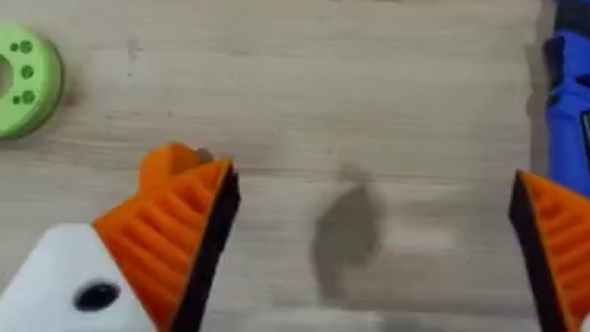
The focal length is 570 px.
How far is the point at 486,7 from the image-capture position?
0.41 metres

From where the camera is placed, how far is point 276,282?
0.41 meters

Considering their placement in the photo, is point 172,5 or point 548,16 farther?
point 172,5

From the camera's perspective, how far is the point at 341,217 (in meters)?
0.41

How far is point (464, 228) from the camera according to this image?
39.6cm

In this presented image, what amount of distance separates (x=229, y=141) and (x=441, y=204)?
162 millimetres

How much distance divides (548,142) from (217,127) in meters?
0.24

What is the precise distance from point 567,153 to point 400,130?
0.12 metres

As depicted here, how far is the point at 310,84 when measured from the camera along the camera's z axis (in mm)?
424

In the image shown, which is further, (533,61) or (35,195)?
(35,195)

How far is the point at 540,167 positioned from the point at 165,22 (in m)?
0.30

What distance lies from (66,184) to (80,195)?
0.01 metres

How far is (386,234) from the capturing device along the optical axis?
40.4cm

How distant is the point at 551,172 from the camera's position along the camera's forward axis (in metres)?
0.37

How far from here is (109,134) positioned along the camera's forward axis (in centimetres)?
44.3

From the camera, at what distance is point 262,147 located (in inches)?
16.70

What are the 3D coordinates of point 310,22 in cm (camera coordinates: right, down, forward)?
(1.2, -10.9, 42.9)

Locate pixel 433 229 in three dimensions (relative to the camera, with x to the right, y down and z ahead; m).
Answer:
(0.099, 0.045, 0.399)

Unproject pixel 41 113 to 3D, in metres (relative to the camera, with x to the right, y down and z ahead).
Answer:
(-0.184, -0.040, 0.439)

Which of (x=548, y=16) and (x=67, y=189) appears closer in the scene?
(x=548, y=16)

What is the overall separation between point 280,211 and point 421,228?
0.332ft
